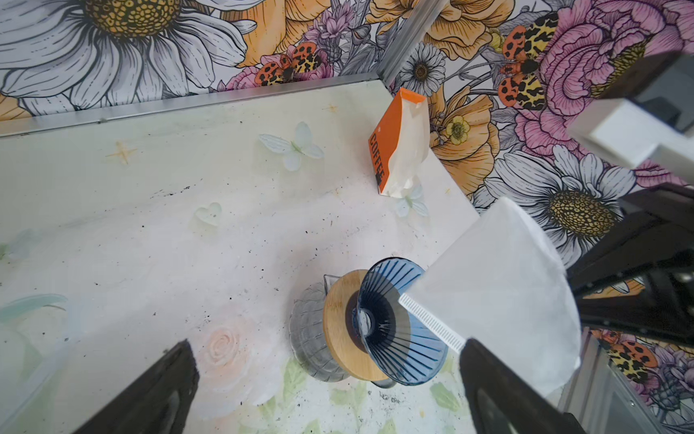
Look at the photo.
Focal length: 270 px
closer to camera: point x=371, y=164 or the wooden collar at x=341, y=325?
The nearer one is the wooden collar at x=341, y=325.
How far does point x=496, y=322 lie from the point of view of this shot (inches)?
It's 7.6 in away.
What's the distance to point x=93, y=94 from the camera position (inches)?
Roughly 13.7 in.
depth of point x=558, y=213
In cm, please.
About 60.0 cm from the camera.
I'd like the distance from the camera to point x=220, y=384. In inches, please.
Maybe 11.7 in.
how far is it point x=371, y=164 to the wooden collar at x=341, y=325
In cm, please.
Somewhere around 34.3 cm.
